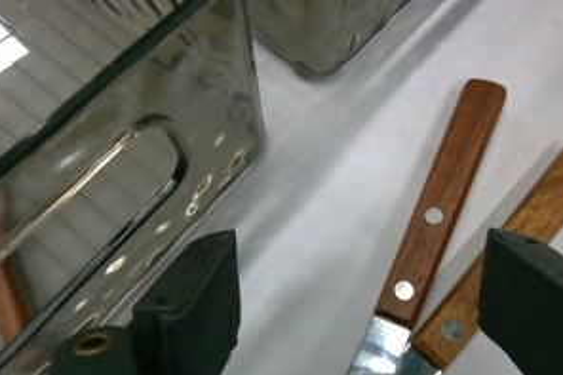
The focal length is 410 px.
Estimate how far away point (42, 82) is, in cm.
15.4
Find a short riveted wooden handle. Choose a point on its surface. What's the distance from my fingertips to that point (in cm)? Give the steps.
Where the fingertips would meet: at (362, 256), depth ≈ 11.4 cm
Short riveted wooden handle: at (476, 111), depth ≈ 15.0 cm
Forward = object depth − fingertip depth = 15.0 − 11.4 = 3.6 cm
Right of the fingertips ≈ 4.5 cm
Down from the fingertips ≈ -5.0 cm
Total distance = √(forward² + right² + down²) = √(3.6² + 4.5² + (-5.0)²) = 7.6 cm
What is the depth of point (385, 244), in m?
0.145
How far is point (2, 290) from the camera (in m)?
0.122
